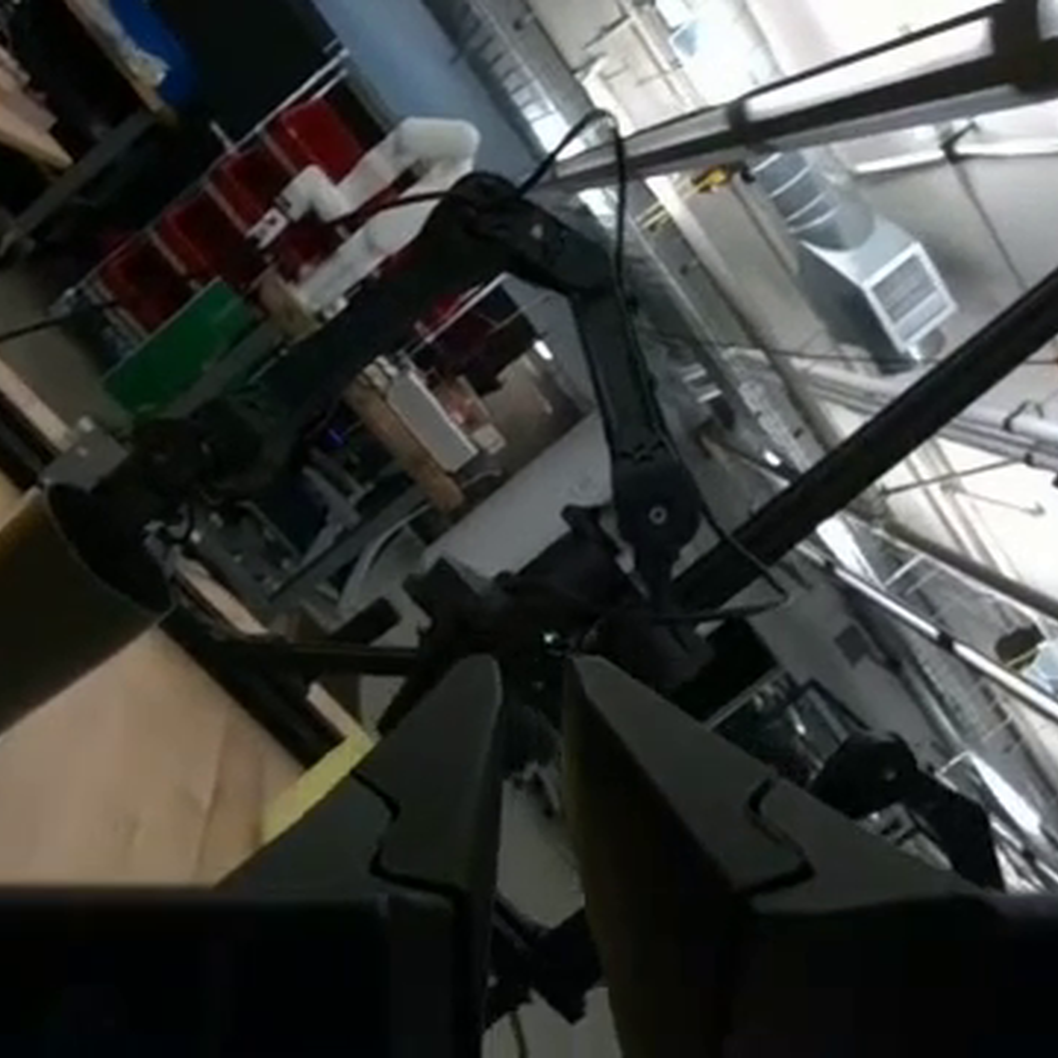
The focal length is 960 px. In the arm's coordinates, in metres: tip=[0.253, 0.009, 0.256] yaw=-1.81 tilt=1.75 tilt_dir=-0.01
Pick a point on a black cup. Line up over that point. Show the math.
Black cup: at (63, 592)
Going straight down, the gripper lands: left of the picture
Offset right in the picture ≈ -0.095 m, ignoring height (the point only appears right of the landing spot because of the viewpoint)
Offset up in the picture ≈ 0.278 m
Picture right, in the arm's axes = (cos(yaw), sin(yaw)) = (cos(-1.81), sin(-1.81)) = (-0.237, -0.972)
Picture up, in the arm's axes = (-sin(yaw), cos(yaw)) = (0.972, -0.237)
Move = offset right × picture right + offset up × picture up = -0.095 × (-0.237, -0.972) + 0.278 × (0.972, -0.237) = (0.293, 0.026) m
New position = tip + move = (0.253, 0.009) + (0.293, 0.026) = (0.546, 0.035) m
Length of the move = √(0.293² + 0.026²) = 0.294 m
Lined up already (within 0.02 m)? 0.294 ≥ 0.02, so no
